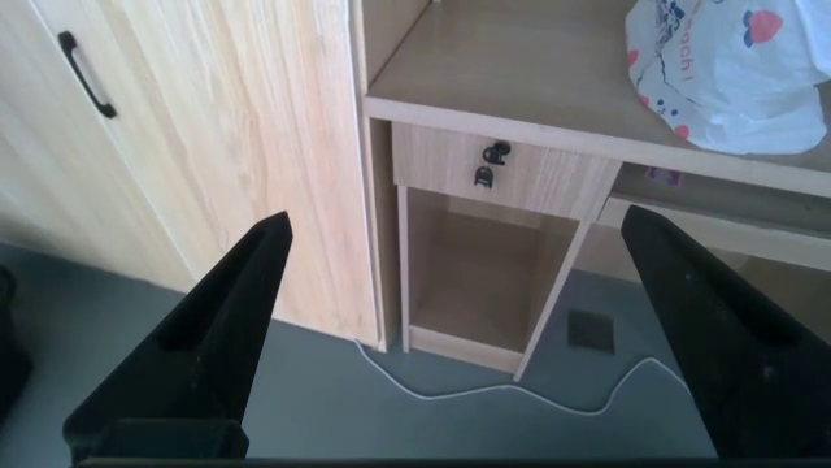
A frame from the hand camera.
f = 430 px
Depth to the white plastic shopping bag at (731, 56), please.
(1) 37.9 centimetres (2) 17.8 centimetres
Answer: (1)
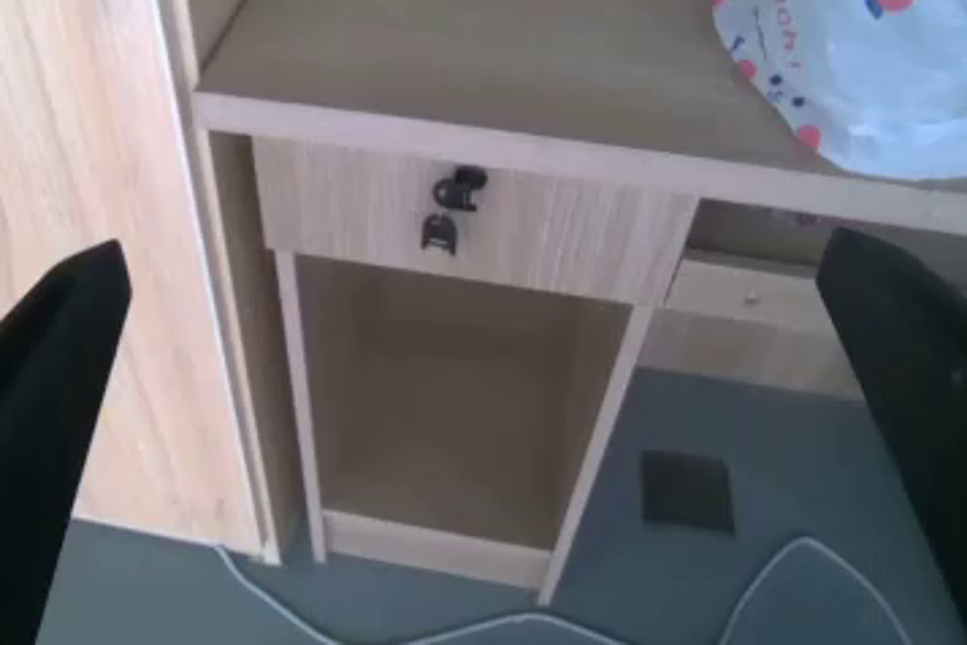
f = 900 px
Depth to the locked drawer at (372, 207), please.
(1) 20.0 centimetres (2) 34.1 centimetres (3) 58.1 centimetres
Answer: (3)
